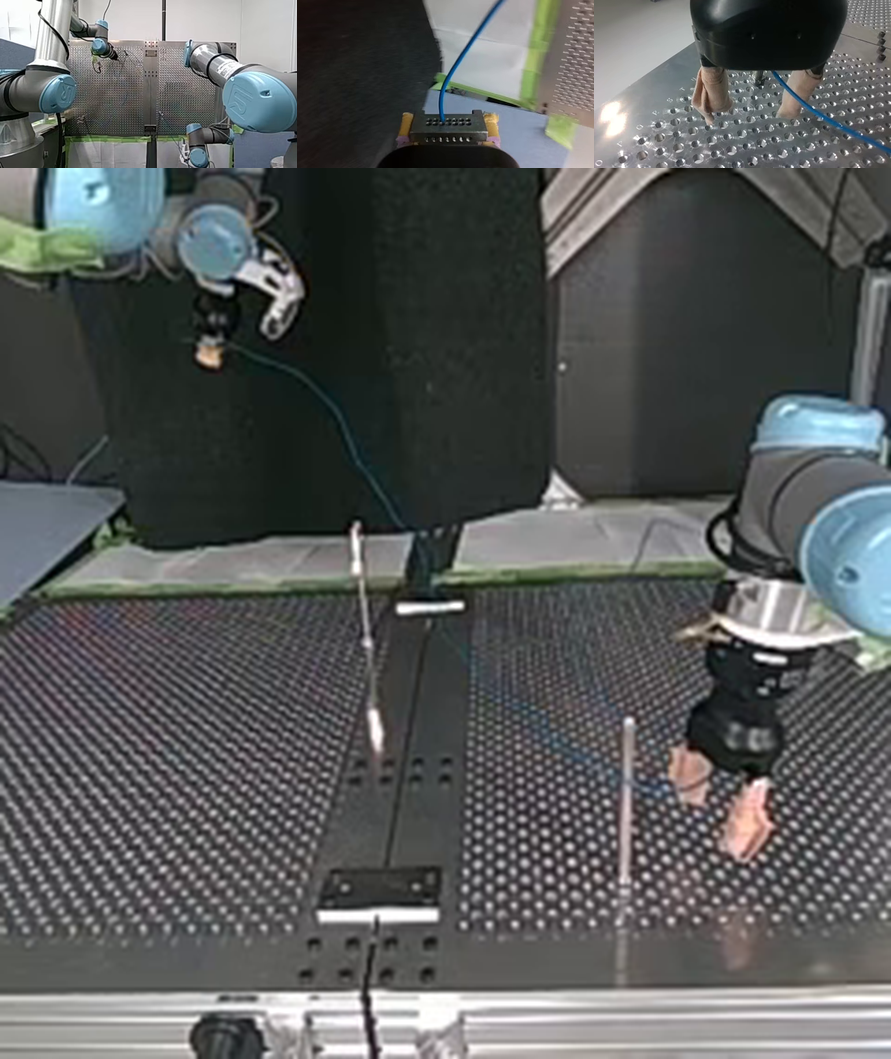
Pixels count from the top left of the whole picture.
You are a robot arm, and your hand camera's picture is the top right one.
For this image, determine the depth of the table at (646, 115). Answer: About 8.0 inches
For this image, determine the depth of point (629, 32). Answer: About 12.2 inches
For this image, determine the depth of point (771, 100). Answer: About 9.3 inches
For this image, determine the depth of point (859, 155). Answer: About 7.7 inches
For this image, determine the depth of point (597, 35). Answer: About 11.6 inches
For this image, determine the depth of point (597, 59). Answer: About 10.1 inches
